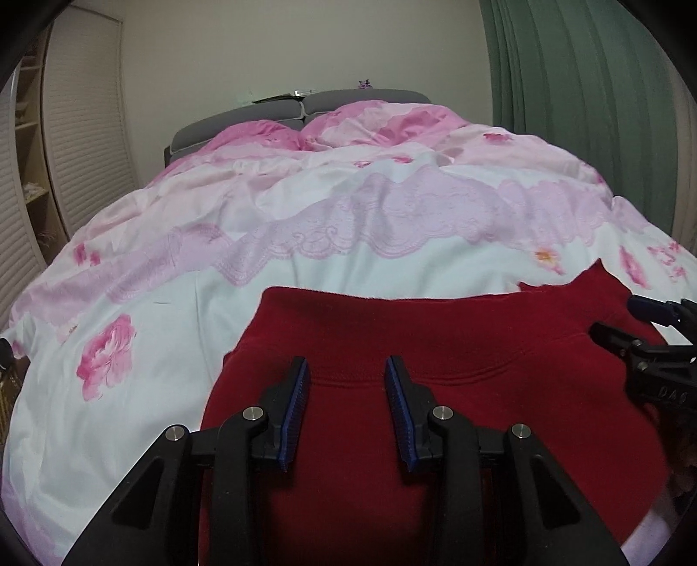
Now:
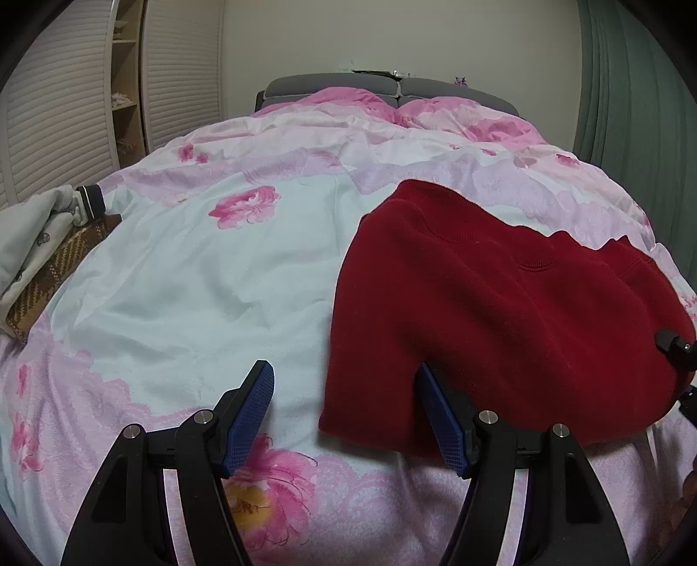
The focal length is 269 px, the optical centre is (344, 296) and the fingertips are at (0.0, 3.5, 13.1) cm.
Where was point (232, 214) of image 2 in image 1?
[93, 375]
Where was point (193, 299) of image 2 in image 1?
[95, 490]
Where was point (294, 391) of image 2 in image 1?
out of view
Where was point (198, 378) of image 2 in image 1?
out of view
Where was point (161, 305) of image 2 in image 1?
[74, 492]
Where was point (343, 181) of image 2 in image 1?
[209, 279]
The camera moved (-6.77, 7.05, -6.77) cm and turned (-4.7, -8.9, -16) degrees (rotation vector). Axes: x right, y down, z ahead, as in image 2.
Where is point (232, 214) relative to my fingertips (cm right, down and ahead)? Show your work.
In image 1: (93, 375)
Lens distortion: too large to triangulate
Depth ~ 22.4 cm
Right of the camera ~ -10.3 cm
Down from the camera ~ -7.5 cm
Offset = (right, down, depth) - fingertips = (-10.3, -7.5, 22.4) - (0.0, 3.5, 13.1) = (-10.3, -11.0, 9.3) cm
Between the fingers? no
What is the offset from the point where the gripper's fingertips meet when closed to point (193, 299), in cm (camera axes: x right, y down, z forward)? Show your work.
In image 1: (95, 490)
Lens distortion: too large to triangulate
Depth ~ 18.2 cm
Right of the camera ~ -11.5 cm
Down from the camera ~ 0.3 cm
Offset = (right, down, depth) - fingertips = (-11.5, 0.3, 18.2) - (0.0, 3.5, 13.1) = (-11.5, -3.2, 5.1) cm
Between the fingers? no
